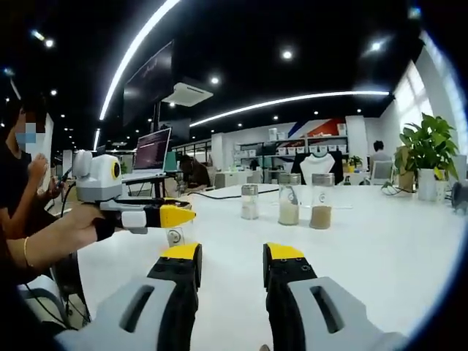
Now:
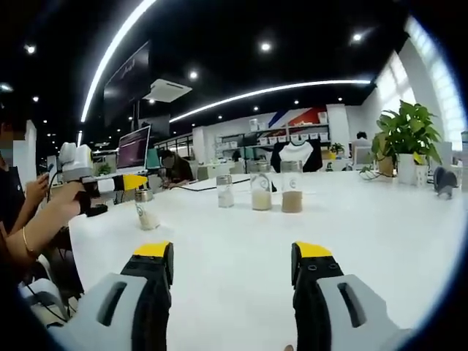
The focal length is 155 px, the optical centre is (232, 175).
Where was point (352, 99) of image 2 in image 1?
[370, 110]
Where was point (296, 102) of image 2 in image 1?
[316, 112]
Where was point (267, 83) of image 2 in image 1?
[287, 92]
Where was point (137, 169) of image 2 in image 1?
[154, 171]
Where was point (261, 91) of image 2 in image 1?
[281, 100]
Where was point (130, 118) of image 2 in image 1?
[149, 120]
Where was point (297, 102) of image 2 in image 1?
[316, 113]
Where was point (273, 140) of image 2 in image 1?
[292, 151]
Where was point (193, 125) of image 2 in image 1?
[212, 131]
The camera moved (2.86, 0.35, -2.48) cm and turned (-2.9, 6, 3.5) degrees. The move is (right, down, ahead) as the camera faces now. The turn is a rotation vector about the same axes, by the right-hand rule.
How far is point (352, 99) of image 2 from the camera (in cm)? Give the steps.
Match in image 1: (370, 110)
Lens distortion: too large to triangulate
Depth by eye ≈ 350.4 cm
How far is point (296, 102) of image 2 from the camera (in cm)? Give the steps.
Match in image 1: (316, 112)
Lens distortion: too large to triangulate
Depth by eye ≈ 454.4 cm
